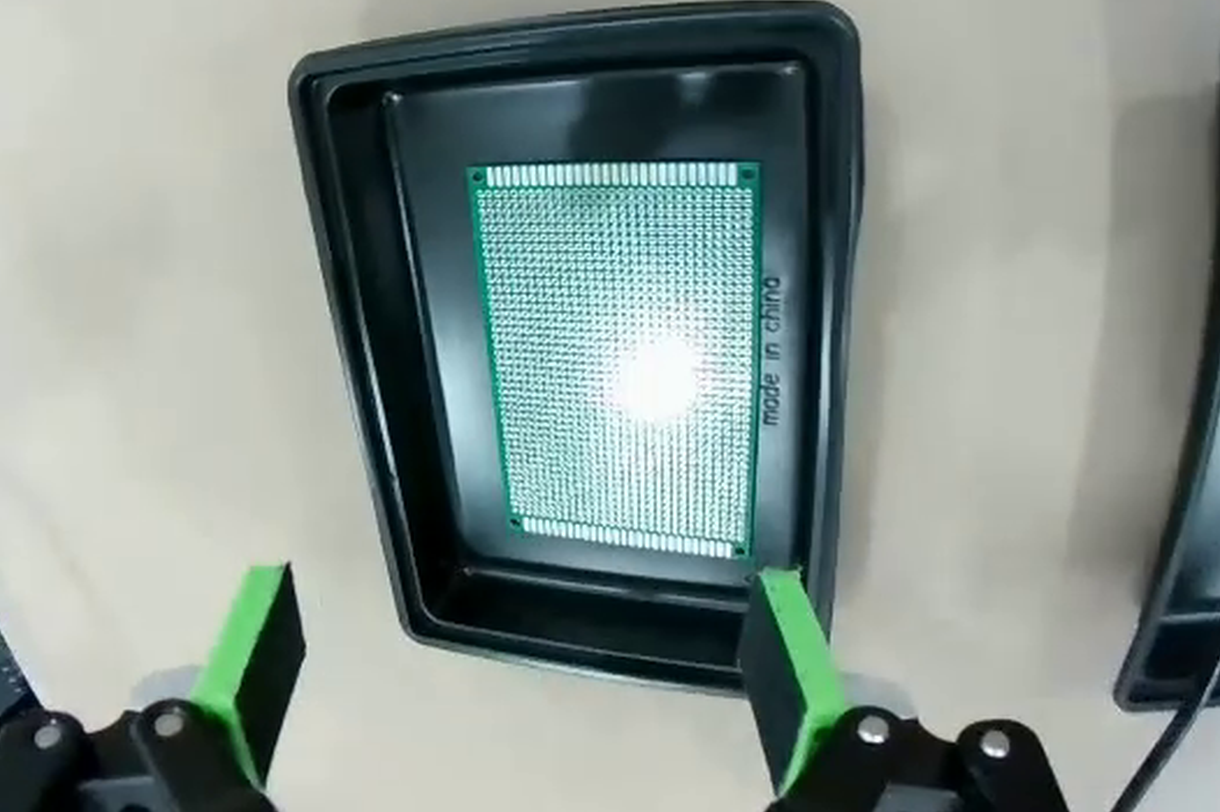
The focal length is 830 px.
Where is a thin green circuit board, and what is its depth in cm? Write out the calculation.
Pixel: (620, 270)
Edges: (490, 359), (757, 359)
Apparent size = 757 - 490 = 267 px
True size ≈ 7.8 cm
Depth = focal length · true size / apparent size = 830 · 7.8 / 267 = 24.2 cm
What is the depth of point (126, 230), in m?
0.28
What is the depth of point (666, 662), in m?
0.24
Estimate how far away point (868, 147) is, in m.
0.19
